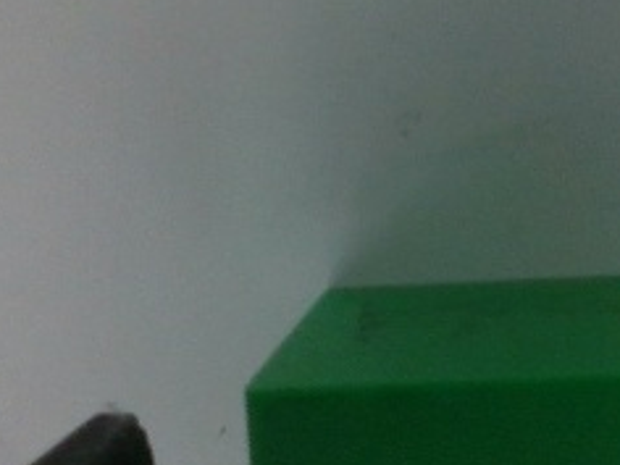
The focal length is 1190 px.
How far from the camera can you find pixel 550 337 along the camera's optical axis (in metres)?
0.12

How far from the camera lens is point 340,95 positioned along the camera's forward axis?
5.94 inches

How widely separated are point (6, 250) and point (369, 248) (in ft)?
0.15

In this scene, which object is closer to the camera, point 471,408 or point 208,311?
point 471,408

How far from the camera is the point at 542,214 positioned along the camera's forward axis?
0.15 m

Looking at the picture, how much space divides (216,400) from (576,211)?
0.174ft

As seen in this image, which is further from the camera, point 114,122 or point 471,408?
point 114,122

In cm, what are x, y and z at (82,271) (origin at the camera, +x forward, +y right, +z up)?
(15.9, -2.9, -0.5)

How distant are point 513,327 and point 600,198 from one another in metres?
0.03

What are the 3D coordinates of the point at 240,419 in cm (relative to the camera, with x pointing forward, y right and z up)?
(15.9, -0.9, -2.4)

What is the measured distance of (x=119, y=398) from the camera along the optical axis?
0.528ft

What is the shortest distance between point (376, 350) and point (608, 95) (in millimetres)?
51

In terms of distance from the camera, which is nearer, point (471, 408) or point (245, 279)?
point (471, 408)

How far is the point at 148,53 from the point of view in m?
0.15

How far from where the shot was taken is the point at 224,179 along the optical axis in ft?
0.51

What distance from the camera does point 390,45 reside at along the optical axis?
0.15 meters

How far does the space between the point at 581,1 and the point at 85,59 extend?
0.06m

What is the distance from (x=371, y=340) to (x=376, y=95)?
0.127ft

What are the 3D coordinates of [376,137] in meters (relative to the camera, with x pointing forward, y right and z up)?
(0.151, 0.008, 0.012)

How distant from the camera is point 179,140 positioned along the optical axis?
0.508ft

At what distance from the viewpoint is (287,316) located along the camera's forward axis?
15.6cm
